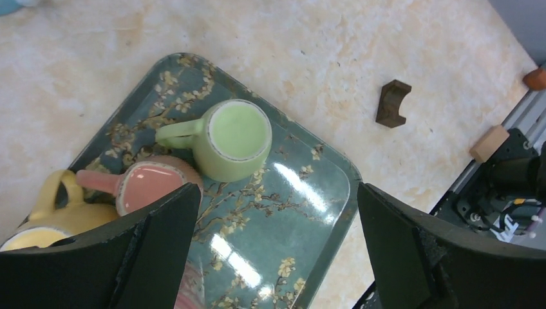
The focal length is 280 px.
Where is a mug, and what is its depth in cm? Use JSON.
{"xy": [226, 136], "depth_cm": 24.1}
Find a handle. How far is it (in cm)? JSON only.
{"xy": [48, 196], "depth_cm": 22.5}
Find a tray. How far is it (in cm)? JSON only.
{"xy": [275, 218], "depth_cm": 34.7}
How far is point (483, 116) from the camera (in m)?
0.469
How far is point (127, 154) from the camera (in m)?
0.312
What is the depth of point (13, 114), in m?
0.292
